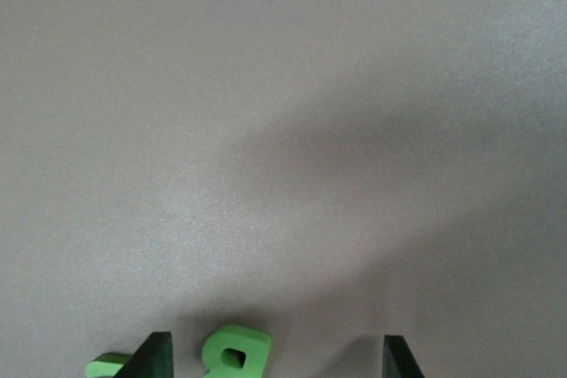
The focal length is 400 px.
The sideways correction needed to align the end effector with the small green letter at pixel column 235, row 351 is 1.6 cm to the left.
